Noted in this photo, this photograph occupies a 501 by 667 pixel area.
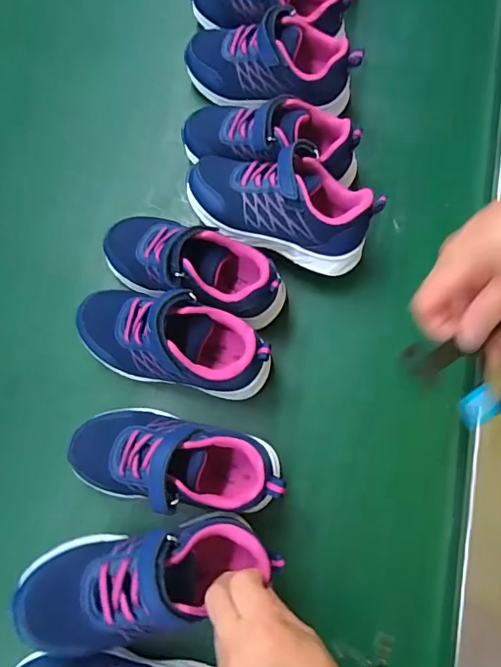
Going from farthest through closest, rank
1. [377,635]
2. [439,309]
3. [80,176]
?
[80,176] → [377,635] → [439,309]

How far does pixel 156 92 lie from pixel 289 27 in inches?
6.35

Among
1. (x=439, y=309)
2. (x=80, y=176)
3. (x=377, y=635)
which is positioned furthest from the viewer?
(x=80, y=176)

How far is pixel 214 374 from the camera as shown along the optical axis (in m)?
0.38

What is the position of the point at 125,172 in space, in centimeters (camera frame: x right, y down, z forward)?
(-13.0, -16.7, 49.5)

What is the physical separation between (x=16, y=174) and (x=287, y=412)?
36.5 cm

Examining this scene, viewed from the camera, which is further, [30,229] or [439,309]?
[30,229]

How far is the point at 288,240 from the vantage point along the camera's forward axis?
413 millimetres

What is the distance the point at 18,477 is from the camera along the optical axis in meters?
0.49

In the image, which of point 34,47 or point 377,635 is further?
point 34,47

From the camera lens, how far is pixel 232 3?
49.7 centimetres

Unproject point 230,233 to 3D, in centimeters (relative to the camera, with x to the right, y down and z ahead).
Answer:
(-1.8, -8.9, 42.7)

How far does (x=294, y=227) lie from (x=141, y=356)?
16.7 centimetres

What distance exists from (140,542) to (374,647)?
0.662ft

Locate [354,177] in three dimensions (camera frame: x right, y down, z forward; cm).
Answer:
(10.3, -15.4, 47.2)

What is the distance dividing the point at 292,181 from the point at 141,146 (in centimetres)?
20.4

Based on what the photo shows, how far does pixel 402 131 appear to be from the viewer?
51.5 centimetres

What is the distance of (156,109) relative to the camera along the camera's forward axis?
0.52 meters

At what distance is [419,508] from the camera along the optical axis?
0.40m

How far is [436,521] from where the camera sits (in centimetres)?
39.6

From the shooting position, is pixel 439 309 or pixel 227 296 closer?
pixel 439 309

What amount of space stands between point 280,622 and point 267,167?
34.5 cm

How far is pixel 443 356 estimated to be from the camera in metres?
0.32
